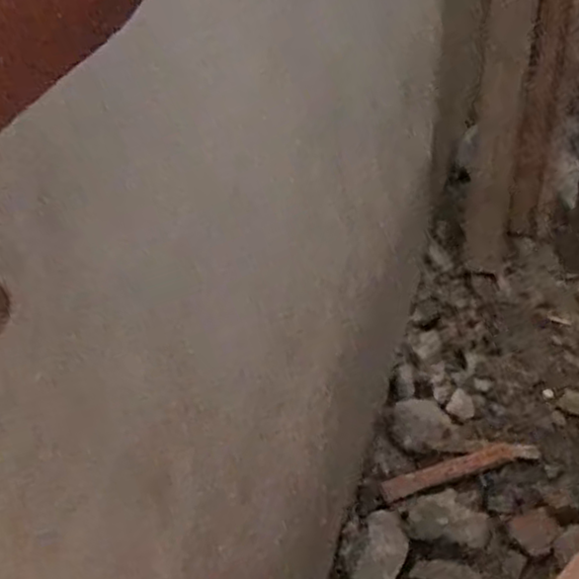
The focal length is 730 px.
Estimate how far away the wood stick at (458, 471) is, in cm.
160.5
